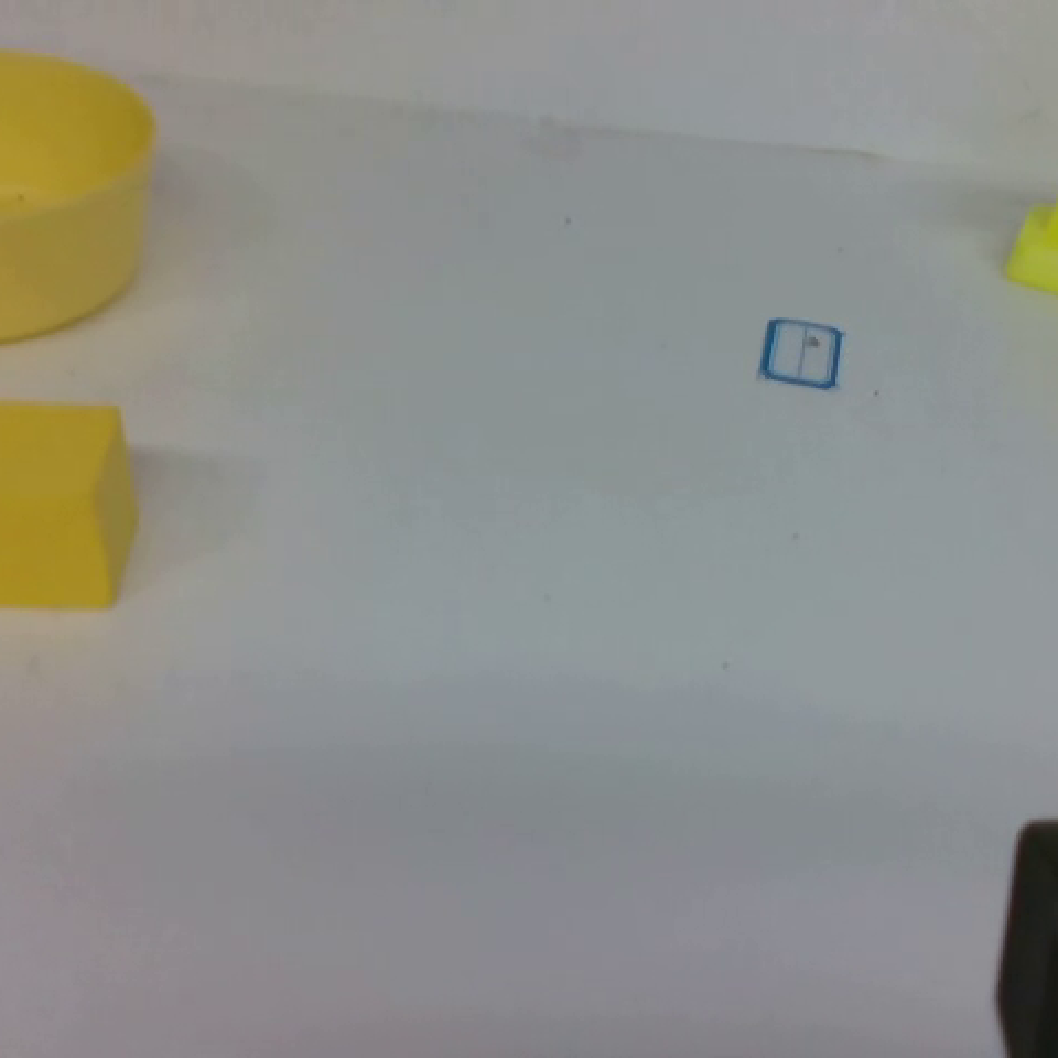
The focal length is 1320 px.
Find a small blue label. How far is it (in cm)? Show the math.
Location: (801, 351)
Endpoints: (766, 346), (838, 359)
Apparent size = sqrt((838 - 766)^2 + (359 - 346)^2) = 73 px
Actual size ≈ 2.4 cm
Distance = focal length * actual size / apparent size = 1320 * 2.4 / 73 = 43.4 cm
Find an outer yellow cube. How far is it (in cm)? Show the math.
Location: (34, 505)
Endpoints: (29, 604), (34, 404)
Apparent size = sqrt((34 - 29)^2 + (604 - 404)^2) = 200 px
Actual size ≈ 4.9 cm
Distance = focal length * actual size / apparent size = 1320 * 4.9 / 200 = 32.3 cm
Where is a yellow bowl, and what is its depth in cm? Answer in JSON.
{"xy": [14, 155], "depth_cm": 46.4}
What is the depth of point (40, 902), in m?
0.270
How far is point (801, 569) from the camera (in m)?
0.368
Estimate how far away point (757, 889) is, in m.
0.291
